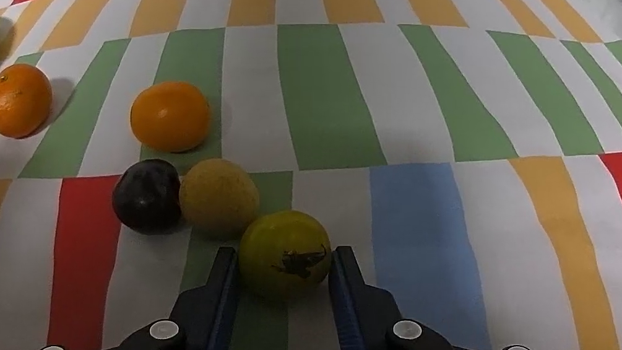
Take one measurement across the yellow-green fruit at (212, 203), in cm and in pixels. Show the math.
Real span ≈ 2.7 cm
Edges: (193, 227), (242, 170)
Span in pixels = √((242 − 193)² + (227 − 170)²) = 75 px
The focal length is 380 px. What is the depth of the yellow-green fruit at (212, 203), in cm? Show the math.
Depth = focal length × real span / span in pixels = 380 × 2.7 / 75 = 13.7 cm
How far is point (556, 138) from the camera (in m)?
0.168
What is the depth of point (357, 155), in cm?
16.3
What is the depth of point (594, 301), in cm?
11.0
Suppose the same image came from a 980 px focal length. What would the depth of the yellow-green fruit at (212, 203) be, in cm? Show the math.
Depth = focal length × real span / span in pixels = 980 × 2.7 / 75 = 35.3 cm
